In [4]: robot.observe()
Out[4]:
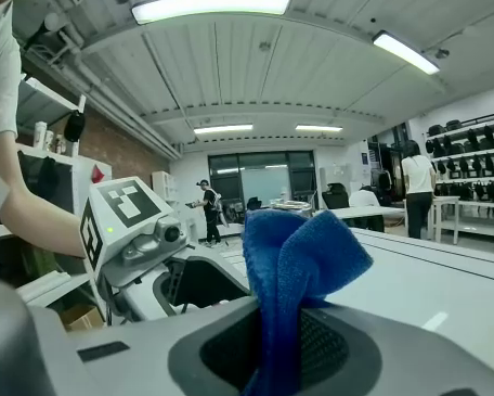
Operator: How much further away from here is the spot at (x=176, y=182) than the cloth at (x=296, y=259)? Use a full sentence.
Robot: Taking the cloth at (x=296, y=259) as the reference, the spot at (x=176, y=182) is farther away by 4.32 m.
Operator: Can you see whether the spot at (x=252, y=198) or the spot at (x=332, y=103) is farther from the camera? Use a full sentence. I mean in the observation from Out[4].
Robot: Of the spot at (x=252, y=198) and the spot at (x=332, y=103), the one sitting further away is the spot at (x=252, y=198).
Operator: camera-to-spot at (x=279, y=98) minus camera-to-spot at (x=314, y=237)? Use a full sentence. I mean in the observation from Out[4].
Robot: With the spot at (x=314, y=237) set to zero depth, the spot at (x=279, y=98) sits at 2.81 m.
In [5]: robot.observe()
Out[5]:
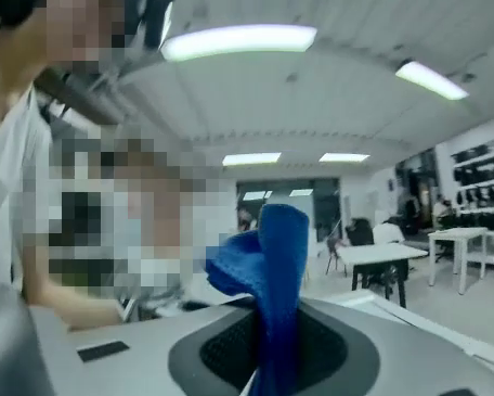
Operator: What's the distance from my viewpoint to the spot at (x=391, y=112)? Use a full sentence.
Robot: The z-distance from the camera to the spot at (x=391, y=112) is 2.02 m.
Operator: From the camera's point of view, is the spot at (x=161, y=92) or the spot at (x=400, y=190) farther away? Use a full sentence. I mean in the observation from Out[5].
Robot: Given the spot at (x=400, y=190) and the spot at (x=161, y=92), the farther one from the lens is the spot at (x=400, y=190).
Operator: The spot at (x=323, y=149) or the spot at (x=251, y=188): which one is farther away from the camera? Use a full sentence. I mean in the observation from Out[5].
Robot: Comparing the spot at (x=251, y=188) and the spot at (x=323, y=149), the more distant object is the spot at (x=251, y=188).
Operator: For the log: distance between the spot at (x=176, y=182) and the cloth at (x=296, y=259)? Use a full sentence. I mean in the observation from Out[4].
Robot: Between the spot at (x=176, y=182) and the cloth at (x=296, y=259), the distance is 4.75 m.
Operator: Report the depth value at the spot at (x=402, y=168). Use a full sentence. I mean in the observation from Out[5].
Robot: The z-distance from the camera to the spot at (x=402, y=168) is 3.79 m.
